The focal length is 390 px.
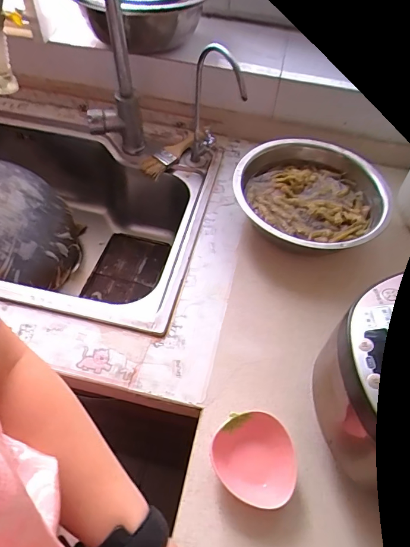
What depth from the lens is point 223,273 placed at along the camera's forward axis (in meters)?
0.626

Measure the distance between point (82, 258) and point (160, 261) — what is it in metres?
0.191

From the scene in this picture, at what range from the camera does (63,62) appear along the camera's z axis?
31.57 inches

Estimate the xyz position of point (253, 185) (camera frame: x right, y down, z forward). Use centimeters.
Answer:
(8.5, -15.4, 68.7)

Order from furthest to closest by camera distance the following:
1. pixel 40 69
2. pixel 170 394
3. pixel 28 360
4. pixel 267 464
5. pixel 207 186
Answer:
pixel 40 69 → pixel 207 186 → pixel 170 394 → pixel 267 464 → pixel 28 360

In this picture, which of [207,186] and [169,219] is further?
[169,219]

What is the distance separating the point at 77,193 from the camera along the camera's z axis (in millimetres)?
935

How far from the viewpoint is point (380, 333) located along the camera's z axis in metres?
0.377

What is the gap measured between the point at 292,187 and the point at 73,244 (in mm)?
460

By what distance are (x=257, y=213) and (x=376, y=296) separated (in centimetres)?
28.0

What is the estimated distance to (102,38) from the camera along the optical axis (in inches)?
28.96

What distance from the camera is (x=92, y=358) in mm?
526

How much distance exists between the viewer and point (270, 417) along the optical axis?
0.462 meters

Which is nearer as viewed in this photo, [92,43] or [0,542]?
[0,542]

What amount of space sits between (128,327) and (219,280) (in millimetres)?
159

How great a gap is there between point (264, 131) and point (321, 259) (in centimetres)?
34.5

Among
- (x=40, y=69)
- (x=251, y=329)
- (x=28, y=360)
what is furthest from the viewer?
(x=40, y=69)

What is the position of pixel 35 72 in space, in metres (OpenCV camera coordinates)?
(-0.373, -0.444, 0.863)

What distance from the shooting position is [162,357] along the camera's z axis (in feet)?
1.746

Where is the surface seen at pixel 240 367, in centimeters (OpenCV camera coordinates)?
(4.8, 12.8, 53.6)

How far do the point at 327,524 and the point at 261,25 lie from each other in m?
1.206

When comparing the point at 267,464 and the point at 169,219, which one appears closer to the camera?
the point at 267,464

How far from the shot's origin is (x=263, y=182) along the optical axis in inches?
27.46
